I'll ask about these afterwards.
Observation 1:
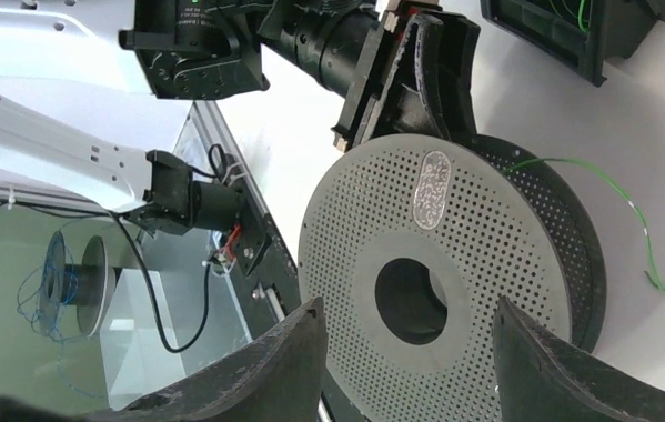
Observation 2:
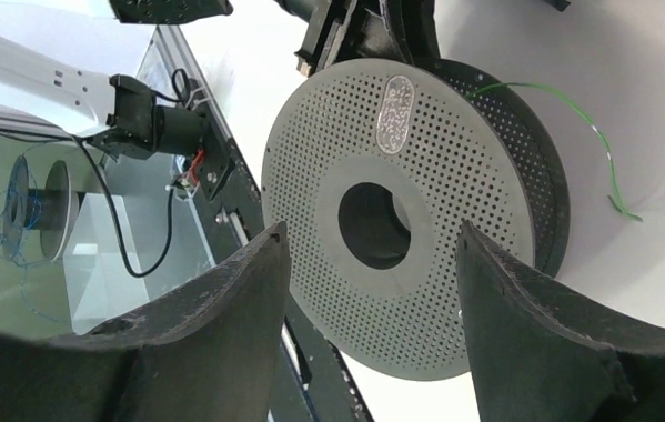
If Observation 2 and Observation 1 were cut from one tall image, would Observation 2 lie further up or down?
Down.

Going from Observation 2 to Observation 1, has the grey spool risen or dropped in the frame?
Dropped.

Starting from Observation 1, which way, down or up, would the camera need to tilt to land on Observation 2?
Down.

